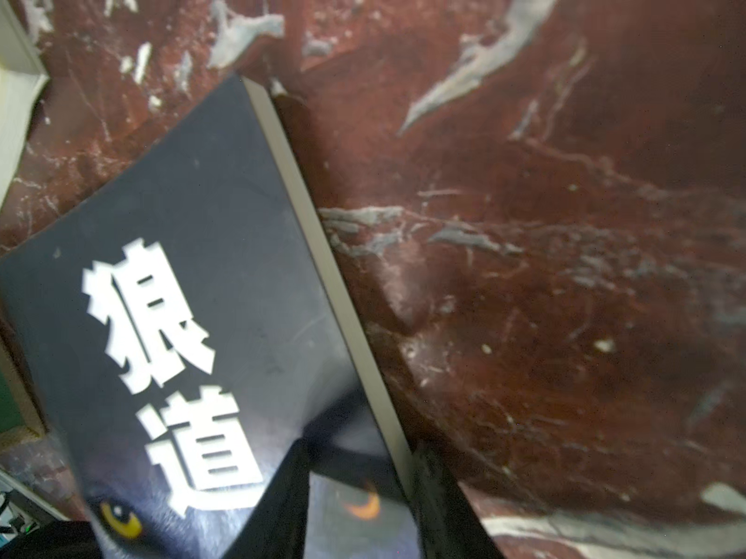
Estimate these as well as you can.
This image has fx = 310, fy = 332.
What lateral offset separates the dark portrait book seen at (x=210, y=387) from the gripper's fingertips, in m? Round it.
0.05 left
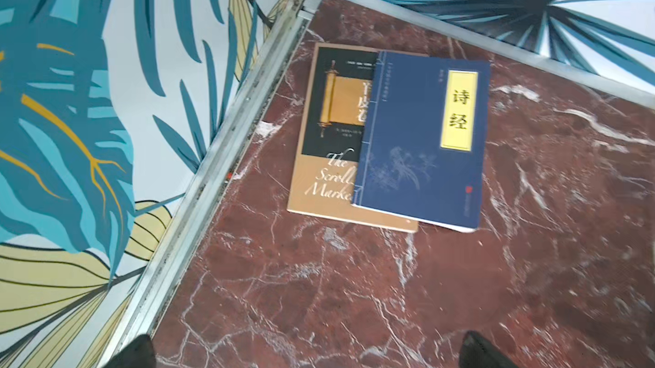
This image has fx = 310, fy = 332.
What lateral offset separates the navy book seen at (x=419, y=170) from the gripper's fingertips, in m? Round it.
0.12 right
